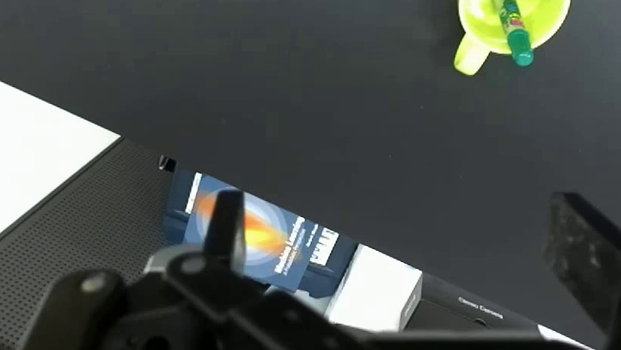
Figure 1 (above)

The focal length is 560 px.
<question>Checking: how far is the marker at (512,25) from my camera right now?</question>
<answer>475mm</answer>
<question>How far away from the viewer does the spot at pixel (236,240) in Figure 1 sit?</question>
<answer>133mm</answer>
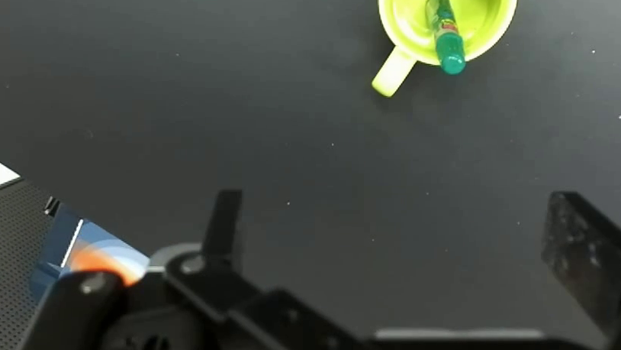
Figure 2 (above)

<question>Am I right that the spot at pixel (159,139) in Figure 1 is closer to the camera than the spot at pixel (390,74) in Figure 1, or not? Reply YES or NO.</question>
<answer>NO</answer>
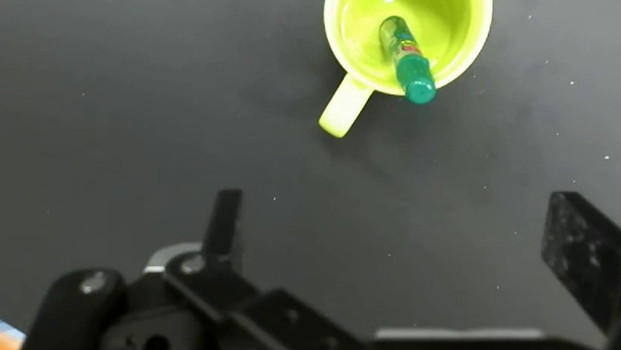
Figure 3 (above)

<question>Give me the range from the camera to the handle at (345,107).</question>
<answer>317mm</answer>
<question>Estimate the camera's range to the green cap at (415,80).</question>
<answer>267mm</answer>
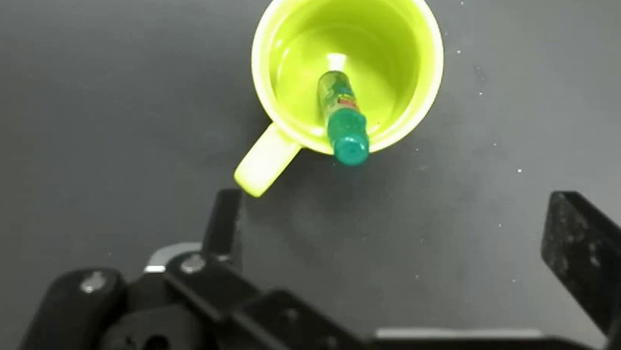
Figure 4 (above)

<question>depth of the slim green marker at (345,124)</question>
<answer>232mm</answer>
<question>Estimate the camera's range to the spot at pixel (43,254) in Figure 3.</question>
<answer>434mm</answer>
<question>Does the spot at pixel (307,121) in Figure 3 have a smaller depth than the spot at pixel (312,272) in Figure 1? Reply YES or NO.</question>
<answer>YES</answer>
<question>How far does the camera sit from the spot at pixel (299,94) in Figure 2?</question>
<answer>490mm</answer>
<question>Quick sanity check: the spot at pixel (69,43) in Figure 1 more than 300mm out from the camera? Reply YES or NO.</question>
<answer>YES</answer>
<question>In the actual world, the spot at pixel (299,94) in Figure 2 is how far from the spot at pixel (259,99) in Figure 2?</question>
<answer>37mm</answer>
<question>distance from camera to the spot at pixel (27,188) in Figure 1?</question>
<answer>1153mm</answer>
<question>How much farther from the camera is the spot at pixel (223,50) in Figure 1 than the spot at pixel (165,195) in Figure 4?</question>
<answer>285mm</answer>
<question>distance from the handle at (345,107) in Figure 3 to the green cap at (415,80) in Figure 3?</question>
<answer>59mm</answer>
